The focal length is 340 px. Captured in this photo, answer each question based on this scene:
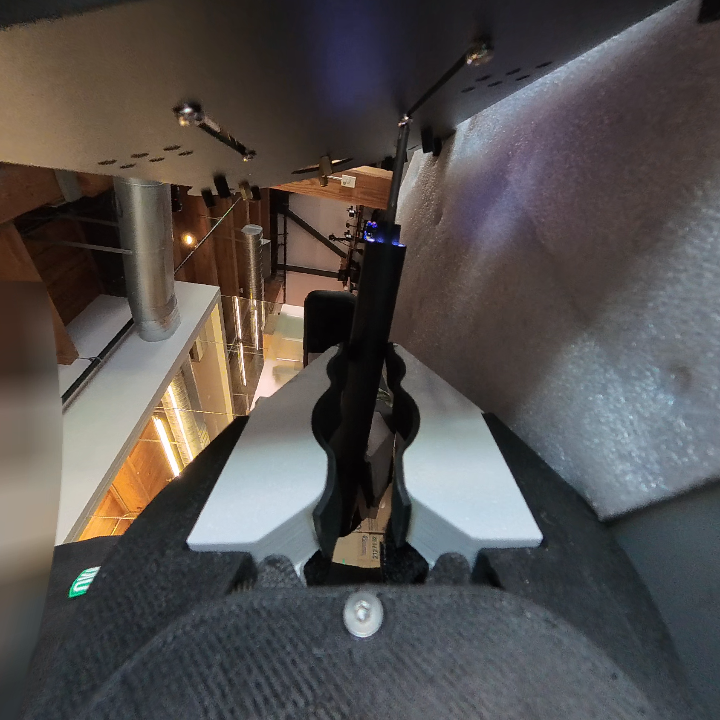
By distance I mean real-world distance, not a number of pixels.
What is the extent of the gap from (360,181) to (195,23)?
11.648 feet

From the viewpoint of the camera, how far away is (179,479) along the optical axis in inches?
2.98

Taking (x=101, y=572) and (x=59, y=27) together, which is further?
(x=101, y=572)

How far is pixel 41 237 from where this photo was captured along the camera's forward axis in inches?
112.62

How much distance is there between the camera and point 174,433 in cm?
414.0

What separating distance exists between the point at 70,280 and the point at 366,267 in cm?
410.1

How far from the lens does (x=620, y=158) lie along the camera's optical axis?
0.072 meters

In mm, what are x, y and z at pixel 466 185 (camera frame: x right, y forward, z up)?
(50, 163, 81)

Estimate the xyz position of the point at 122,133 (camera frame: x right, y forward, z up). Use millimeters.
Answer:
(-45, 69, 43)

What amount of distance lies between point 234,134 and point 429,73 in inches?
1.85

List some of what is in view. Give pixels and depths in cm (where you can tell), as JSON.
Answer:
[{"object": "screwdriver", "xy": [378, 293], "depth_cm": 12.8}, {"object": "screw", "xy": [404, 120]}, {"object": "white ledge", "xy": [128, 386], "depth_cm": 282.5}, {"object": "black metal panel", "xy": [270, 54], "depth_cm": 4.9}, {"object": "foam", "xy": [602, 276], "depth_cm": 7.3}]

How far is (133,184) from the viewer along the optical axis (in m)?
2.458

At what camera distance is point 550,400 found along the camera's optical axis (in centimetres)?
8.3

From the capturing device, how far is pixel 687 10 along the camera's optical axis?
0.062 meters

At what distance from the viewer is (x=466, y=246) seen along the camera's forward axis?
0.153 metres

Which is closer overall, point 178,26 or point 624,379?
point 178,26

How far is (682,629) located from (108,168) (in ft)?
0.503
